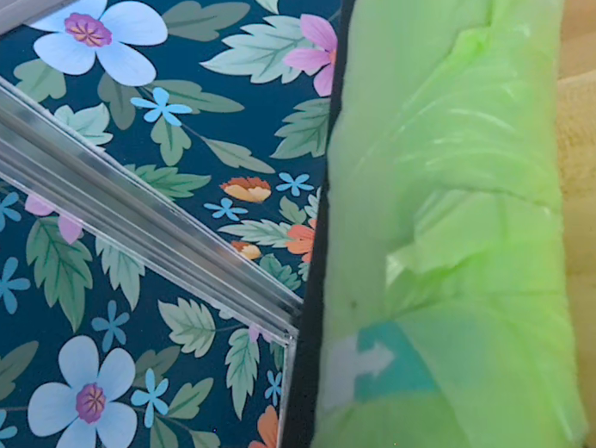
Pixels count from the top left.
Question: Give the 3D distance separating the teal sticker located at column 376, row 364 and the trash-bag roll located at column 446, row 260. Tell me briefly.
Answer: roughly 2 centimeters

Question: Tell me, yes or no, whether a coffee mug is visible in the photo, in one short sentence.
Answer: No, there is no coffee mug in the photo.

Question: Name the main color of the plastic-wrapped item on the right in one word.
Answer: Green

Question: i need the depth for the teal sticker located at column 376, row 364
Tell me briefly.
Answer: Close to 9 centimeters.

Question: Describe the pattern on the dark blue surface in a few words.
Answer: Colorful flowers and green leaves

Question: I want to know how far the spot located at column 46, row 278 is from the camera. Tell me briefly.
Answer: Maybe 46 centimeters.

Question: Estimate how far from the lens the trash-bag roll located at column 446, row 260 is. Tell me briefly.
Answer: Close to 9 centimeters.

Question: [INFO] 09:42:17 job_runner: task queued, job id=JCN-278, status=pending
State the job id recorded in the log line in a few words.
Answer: JCN-278

